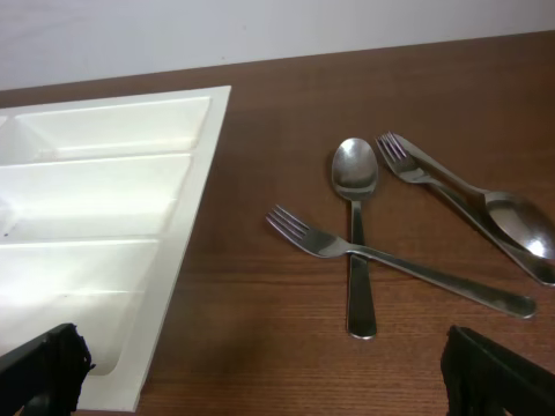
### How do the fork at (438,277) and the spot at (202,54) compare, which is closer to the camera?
fork at (438,277)

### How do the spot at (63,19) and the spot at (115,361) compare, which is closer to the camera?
spot at (115,361)

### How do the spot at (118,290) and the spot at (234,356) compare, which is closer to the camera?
spot at (234,356)

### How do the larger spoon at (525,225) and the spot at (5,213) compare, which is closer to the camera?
larger spoon at (525,225)

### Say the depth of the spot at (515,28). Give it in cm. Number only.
53.8

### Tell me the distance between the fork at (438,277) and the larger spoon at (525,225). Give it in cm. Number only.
7.8

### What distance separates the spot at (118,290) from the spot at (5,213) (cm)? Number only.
19.5

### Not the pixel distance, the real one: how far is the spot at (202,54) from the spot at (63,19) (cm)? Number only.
20.9

